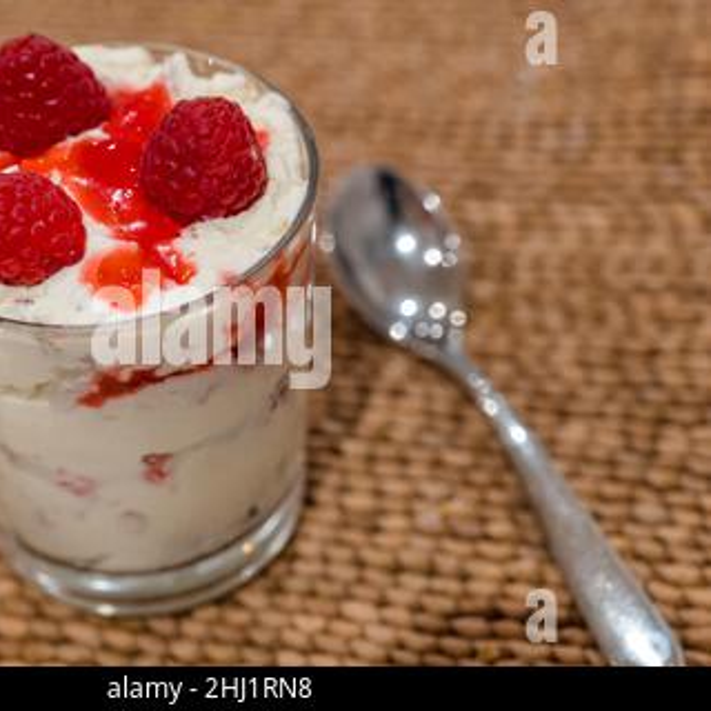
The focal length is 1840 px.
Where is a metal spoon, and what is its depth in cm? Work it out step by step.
Position in the image: (429, 323)
Edges: (349, 176), (656, 665)
Span in the image = sqrt((656 - 349)^2 + (665 - 176)^2) = 577 px
True span: about 11.9 cm
Distance = focal length * true span / span in the image = 1840 * 11.9 / 577 = 37.9 cm
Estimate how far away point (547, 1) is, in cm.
46.1
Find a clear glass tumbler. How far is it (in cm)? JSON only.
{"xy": [123, 434], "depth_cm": 29.9}
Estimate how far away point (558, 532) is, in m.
0.331
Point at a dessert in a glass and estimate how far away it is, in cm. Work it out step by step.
Position in the image: (109, 254)
Edges: (69, 49), (158, 609)
Span in the image = sqrt((158 - 69)^2 + (609 - 49)^2) = 567 px
True span: about 9.4 cm
Distance = focal length * true span / span in the image = 1840 * 9.4 / 567 = 30.5 cm
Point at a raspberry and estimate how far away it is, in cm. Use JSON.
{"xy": [14, 227], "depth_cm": 28.0}
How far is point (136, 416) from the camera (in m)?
0.296
